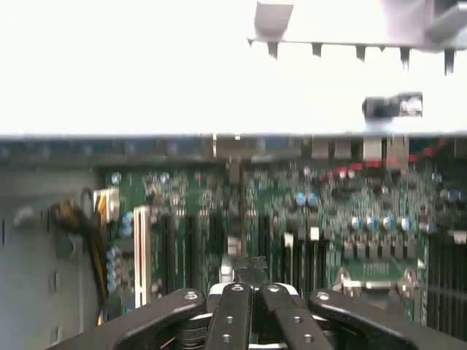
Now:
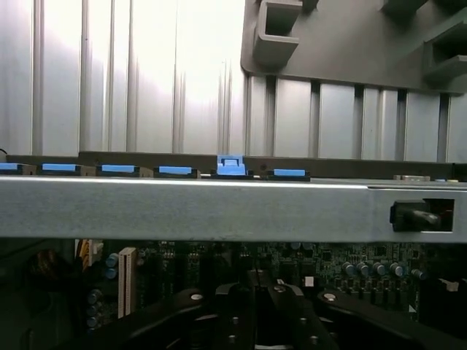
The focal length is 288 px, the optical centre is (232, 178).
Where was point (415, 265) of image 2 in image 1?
[422, 219]
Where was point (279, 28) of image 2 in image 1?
out of view
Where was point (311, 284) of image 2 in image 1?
[317, 237]
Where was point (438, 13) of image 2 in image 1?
out of view
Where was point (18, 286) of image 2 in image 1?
[44, 229]
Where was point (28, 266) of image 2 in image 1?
[52, 211]
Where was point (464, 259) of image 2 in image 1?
out of view
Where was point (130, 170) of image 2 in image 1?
moved
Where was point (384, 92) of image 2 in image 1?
[386, 51]
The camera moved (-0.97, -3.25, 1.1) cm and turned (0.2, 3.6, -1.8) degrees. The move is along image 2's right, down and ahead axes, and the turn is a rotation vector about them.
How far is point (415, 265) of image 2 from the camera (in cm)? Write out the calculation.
Same point in image 1: (422, 219)
Lens distortion: small
Corrected for the turn = (422, 219) rotated by (-0.2, -3.6, 1.8) degrees = (396, 224)
Parallax in y = 224 - 265 = -41 px
Pixels from centre = 224 - 178 = 46 px
Depth = (focal length * move down - pixels from centre * move ahead) / parallax = (288 * (-3.25) - 46 * 1.1) / (-41) = (-936 - 50.6) / (-41) = -986.6 / (-41) = 24.1 cm
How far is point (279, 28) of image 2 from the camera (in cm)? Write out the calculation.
Same point in image 1: out of view, so can't triangulate
Depth by eye ≈ 22.9 cm
